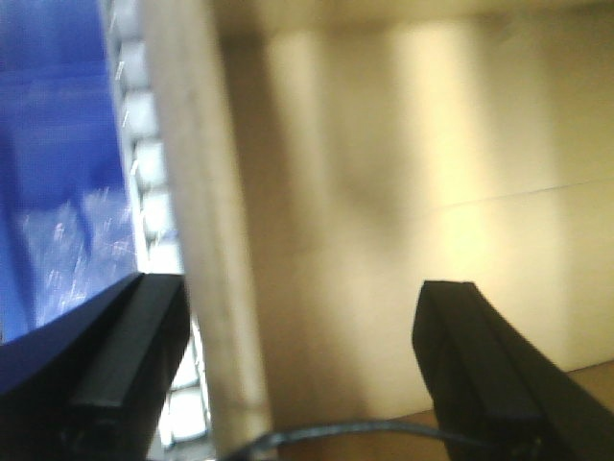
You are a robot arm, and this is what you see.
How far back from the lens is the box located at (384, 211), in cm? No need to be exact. I'd estimate 32 centimetres.
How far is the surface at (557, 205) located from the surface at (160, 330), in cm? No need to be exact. Somewhere around 33 centimetres.
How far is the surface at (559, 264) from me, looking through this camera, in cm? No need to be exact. Depth: 34 centimetres.
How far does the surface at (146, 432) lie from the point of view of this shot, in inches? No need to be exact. The depth is 4 inches.
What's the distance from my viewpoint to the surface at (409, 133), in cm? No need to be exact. Roughly 33 centimetres.
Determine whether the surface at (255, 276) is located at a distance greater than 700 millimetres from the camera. no
